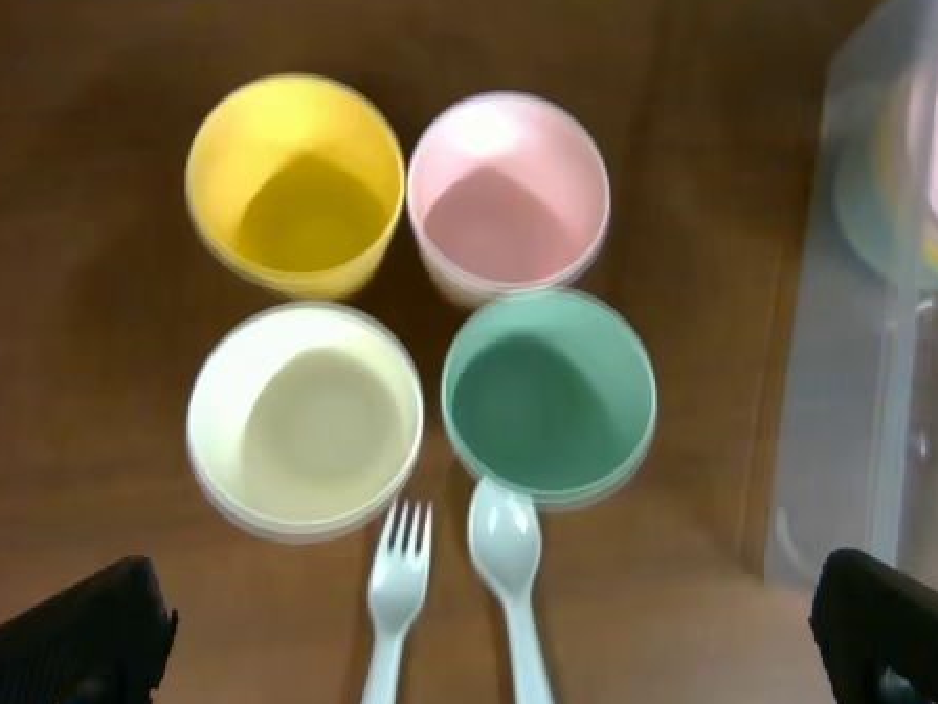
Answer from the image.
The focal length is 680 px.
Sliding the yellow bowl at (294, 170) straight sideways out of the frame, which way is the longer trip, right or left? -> Right
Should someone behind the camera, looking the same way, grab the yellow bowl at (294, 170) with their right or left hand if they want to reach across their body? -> Right
